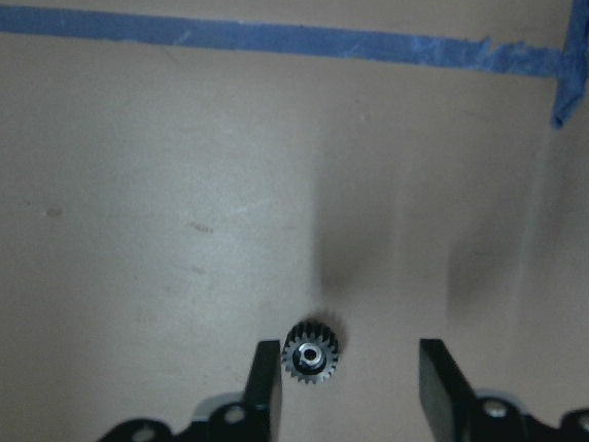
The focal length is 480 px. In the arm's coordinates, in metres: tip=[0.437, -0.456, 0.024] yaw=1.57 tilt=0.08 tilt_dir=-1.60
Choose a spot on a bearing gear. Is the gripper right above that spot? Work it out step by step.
Bearing gear: at (310, 351)
Going straight down, the gripper lands at: (349, 329)
Gap right in the image: about -0.016 m
Gap up in the image: about -0.007 m
Image right, in the arm's axes = (cos(yaw), sin(yaw)) = (cos(1.57), sin(1.57)) = (0.001, 1.000)
Image up, in the arm's axes = (-sin(yaw), cos(yaw)) = (-1.000, 0.001)
Move = gap right * image right + gap up * image up = -0.016 * (0.001, 1.000) + (-0.007) * (-1.000, 0.001) = (0.007, -0.016) m
Target = tip + move = (0.437, -0.456) + (0.007, -0.016) = (0.444, -0.472) m
Distance to move = sqrt(0.007^2 + (-0.016)^2) = 0.017 m
Lined up (within 0.02 m)? 0.017 < 0.02, so yes
